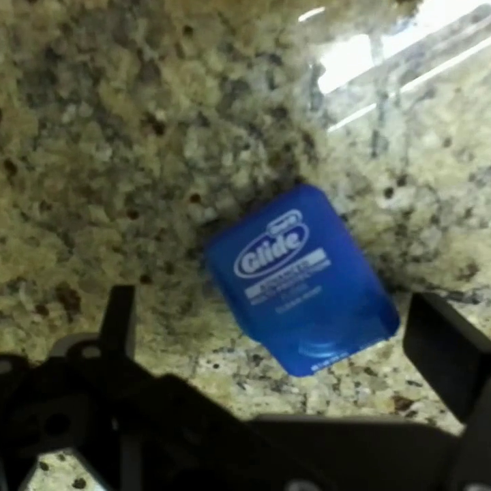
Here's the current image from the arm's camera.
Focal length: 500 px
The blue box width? That'd be about 4.0 centimeters.
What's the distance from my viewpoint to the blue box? Estimated at 13.9 centimeters.
